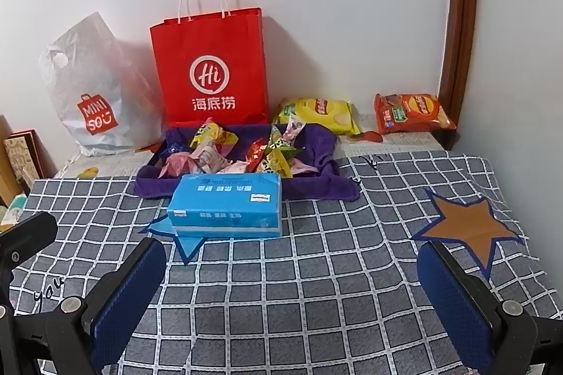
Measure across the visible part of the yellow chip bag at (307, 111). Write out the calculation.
Real size ≈ 16.3 cm
Opposite edges: (281, 107), (353, 120)
Size in the image = √((353 − 281)² + (120 − 107)²) = 73 px
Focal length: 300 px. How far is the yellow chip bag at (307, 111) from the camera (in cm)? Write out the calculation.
Distance = focal length × real size ÷ size in the image = 300 × 16.3 ÷ 73 = 67.0 cm
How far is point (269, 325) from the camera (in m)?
0.292
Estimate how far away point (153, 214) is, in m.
0.448
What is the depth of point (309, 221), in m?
0.437
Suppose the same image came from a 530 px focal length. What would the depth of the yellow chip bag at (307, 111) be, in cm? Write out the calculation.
Distance = focal length × real size ÷ size in the image = 530 × 16.3 ÷ 73 = 118.3 cm
